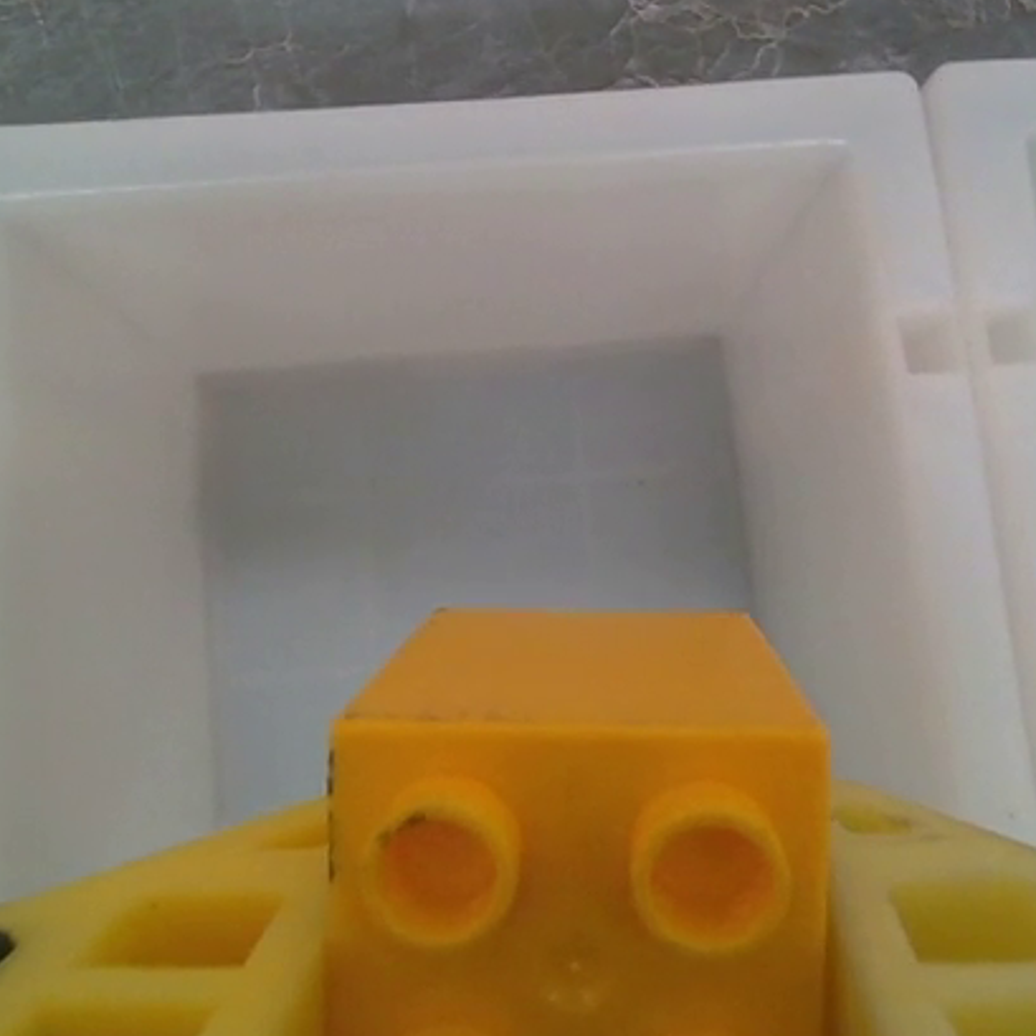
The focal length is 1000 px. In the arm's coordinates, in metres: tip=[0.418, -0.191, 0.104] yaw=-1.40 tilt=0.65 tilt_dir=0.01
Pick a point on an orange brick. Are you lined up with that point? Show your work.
Orange brick: at (576, 773)
Spot straight below the gripper: (588, 827)
Error right in the picture ≈ -0.005 m
Error up in the picture ≈ 0.009 m
Picture right, in the arm's axes = (cos(yaw), sin(yaw)) = (cos(-1.40), sin(-1.40)) = (0.170, -0.985)
Picture up, in the arm's axes = (-sin(yaw), cos(yaw)) = (0.985, 0.170)
Move = error right * picture right + error up * picture up = -0.005 * (0.170, -0.985) + 0.009 * (0.985, 0.170) = (0.008, 0.006) m
Goal = tip + move = (0.418, -0.191) + (0.008, 0.006) = (0.426, -0.185) m
Length of the move = sqrt(0.008^2 + 0.006^2) = 0.010 m
Lined up (within 0.02 m)? 0.010 < 0.02, so yes
